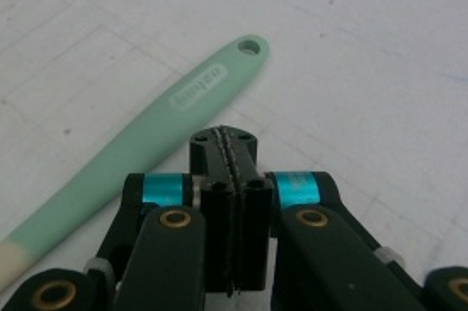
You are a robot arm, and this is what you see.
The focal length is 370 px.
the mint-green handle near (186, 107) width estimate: 1.5 cm.
